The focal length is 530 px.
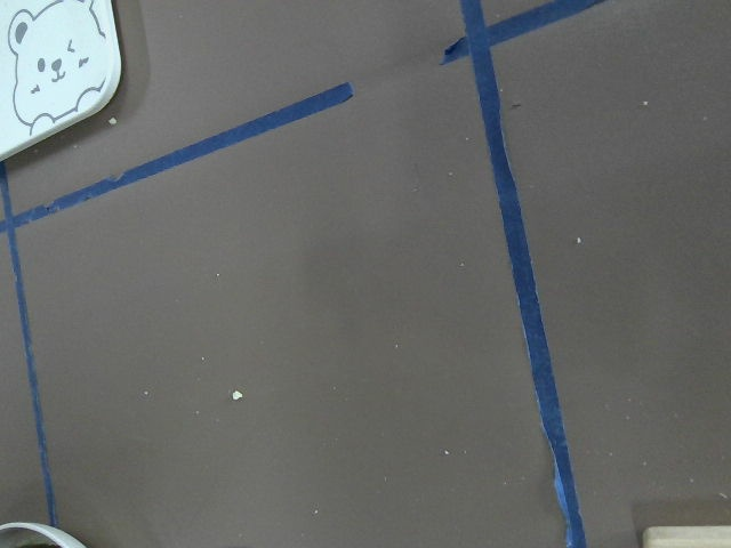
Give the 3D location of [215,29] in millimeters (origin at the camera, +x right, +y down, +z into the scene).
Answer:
(-96, -155, 336)

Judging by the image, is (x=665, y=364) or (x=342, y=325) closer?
(x=665, y=364)

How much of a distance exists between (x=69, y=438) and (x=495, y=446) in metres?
0.33

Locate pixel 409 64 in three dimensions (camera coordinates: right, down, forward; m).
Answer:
(0.023, -0.110, 0.281)

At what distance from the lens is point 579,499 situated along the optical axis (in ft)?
0.82

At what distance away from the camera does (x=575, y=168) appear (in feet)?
0.81

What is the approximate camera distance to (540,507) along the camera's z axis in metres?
0.26

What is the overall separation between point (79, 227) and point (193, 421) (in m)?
0.17

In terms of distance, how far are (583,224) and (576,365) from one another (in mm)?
67

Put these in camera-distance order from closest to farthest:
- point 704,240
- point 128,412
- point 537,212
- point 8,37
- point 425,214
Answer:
point 704,240, point 537,212, point 425,214, point 128,412, point 8,37

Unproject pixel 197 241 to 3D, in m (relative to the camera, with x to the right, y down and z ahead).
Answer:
(-0.112, -0.020, 0.348)

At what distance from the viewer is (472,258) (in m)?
0.27

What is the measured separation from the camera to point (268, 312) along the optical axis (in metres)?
0.32

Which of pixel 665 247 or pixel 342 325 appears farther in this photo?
pixel 342 325

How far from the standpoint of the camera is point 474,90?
0.27 metres

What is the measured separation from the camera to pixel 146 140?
14.33 inches

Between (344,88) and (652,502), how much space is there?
0.848ft

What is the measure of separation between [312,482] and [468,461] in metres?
0.10

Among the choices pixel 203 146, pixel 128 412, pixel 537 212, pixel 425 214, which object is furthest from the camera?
pixel 128 412

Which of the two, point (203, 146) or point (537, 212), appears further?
point (203, 146)

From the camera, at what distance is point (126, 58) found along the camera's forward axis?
37.0cm

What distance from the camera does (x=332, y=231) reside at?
303mm

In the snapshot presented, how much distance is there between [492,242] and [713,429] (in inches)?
4.93
